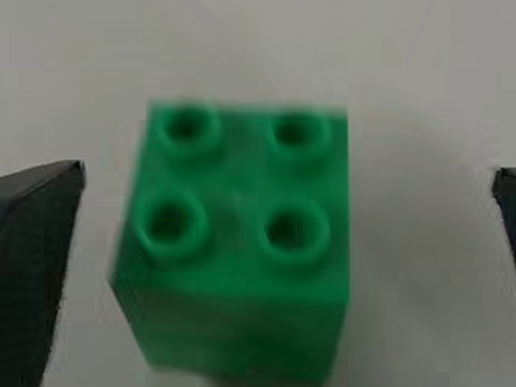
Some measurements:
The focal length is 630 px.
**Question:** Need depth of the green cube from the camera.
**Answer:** 9.2 cm

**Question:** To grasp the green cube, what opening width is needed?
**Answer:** 3.3 cm

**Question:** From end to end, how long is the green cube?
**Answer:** 4.7 cm

